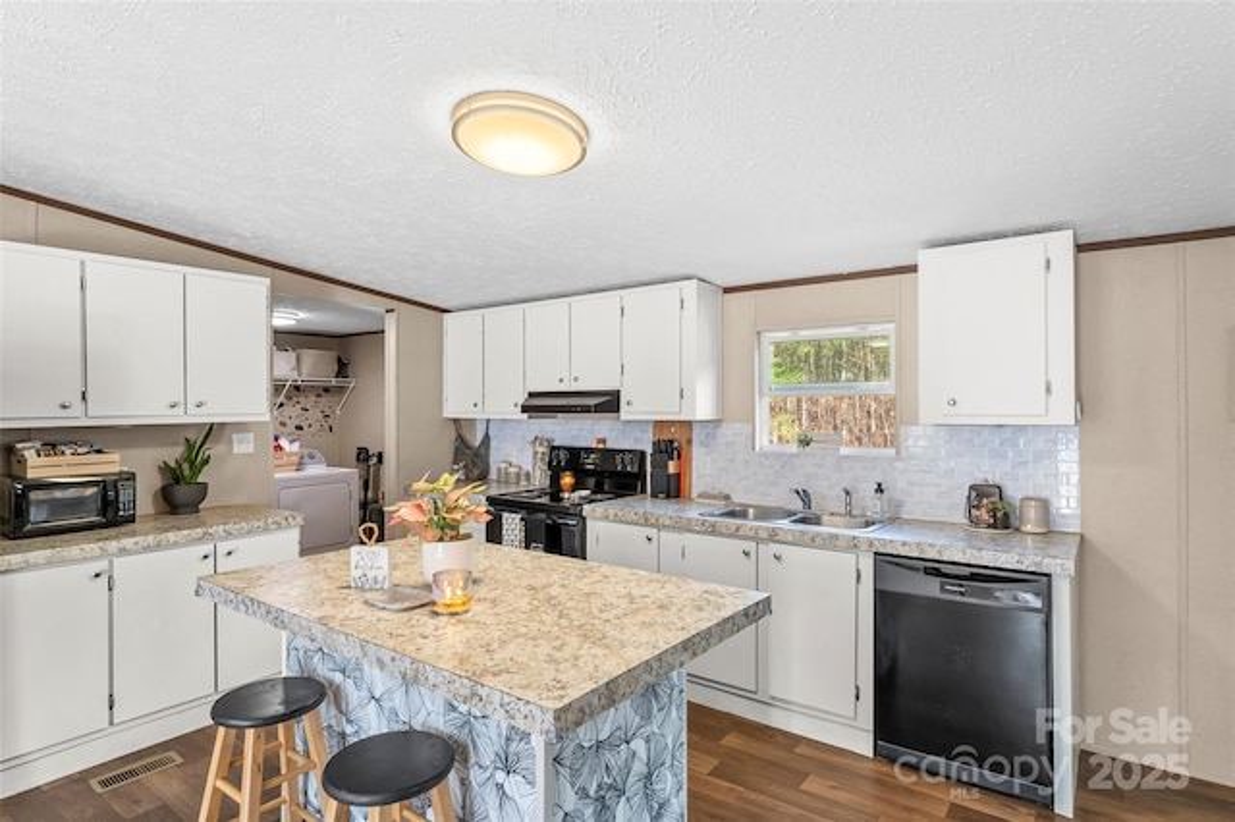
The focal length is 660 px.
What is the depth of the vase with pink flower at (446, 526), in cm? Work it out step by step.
Opposite edges: (427, 475), (427, 581)
Real span ≈ 31.1 cm
Apparent span = 581 − 475 = 106 px
Depth = focal length × real span ÷ apparent span = 660 × 31.1 ÷ 106 = 193.6 cm
